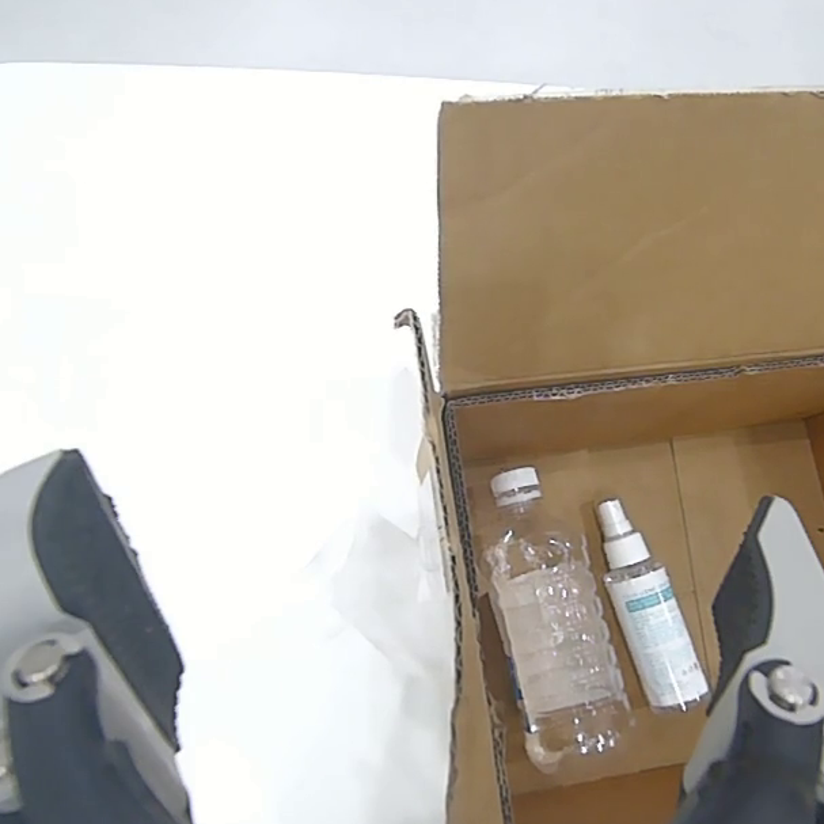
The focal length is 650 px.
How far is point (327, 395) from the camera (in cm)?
45.4
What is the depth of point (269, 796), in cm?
40.8
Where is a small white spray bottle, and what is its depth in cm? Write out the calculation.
Pixel: (650, 602)
Endpoints: (608, 500), (684, 711)
Span in the image = sqrt((684 - 608)^2 + (711 - 500)^2) = 224 px
Physical span ≈ 14.0 cm
Depth = focal length * physical span / span in the image = 650 * 14.0 / 224 = 40.6 cm
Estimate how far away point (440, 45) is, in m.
1.22
